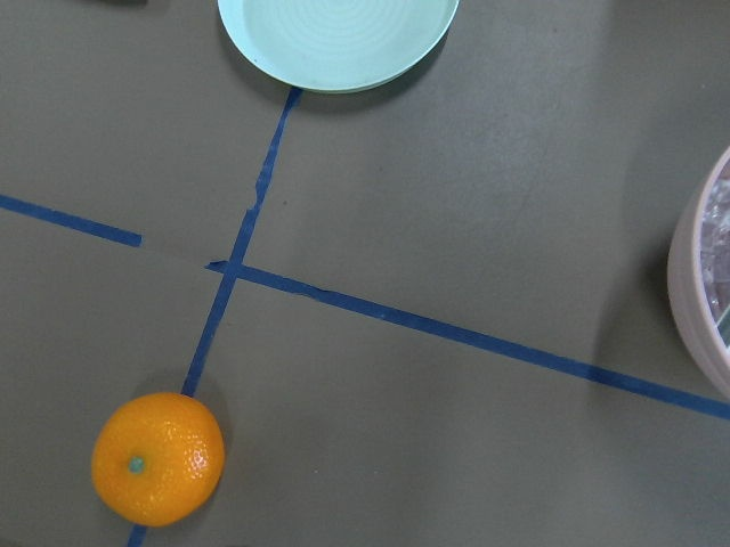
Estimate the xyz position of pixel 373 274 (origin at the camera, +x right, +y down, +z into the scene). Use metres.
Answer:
(0.005, 0.002, 0.370)

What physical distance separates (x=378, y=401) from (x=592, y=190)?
0.209 meters

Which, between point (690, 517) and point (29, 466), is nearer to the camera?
point (690, 517)

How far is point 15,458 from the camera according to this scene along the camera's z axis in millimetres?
360

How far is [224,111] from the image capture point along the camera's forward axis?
1.314ft

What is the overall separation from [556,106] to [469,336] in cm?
18.0

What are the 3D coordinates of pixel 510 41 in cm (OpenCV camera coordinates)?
(10.8, -17.3, 39.7)

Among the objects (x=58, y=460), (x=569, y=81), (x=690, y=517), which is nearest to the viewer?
(x=690, y=517)

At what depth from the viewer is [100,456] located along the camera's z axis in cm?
30.9

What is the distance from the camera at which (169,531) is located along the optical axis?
0.344 m

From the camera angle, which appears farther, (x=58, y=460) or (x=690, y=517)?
(x=58, y=460)

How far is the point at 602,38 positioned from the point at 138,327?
400mm

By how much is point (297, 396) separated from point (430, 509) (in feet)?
0.372

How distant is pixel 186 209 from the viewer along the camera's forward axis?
0.387 m

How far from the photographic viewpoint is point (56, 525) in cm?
34.9

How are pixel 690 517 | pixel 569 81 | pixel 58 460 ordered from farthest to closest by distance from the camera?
1. pixel 569 81
2. pixel 58 460
3. pixel 690 517

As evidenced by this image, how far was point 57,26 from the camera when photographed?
42.5 centimetres

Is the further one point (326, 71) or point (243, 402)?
point (326, 71)

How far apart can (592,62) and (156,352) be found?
14.92 inches

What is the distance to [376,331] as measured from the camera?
362 mm

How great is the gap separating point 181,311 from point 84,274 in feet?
0.260

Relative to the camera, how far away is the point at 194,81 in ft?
1.335

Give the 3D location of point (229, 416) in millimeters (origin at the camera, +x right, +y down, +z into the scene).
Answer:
(-92, 98, 357)
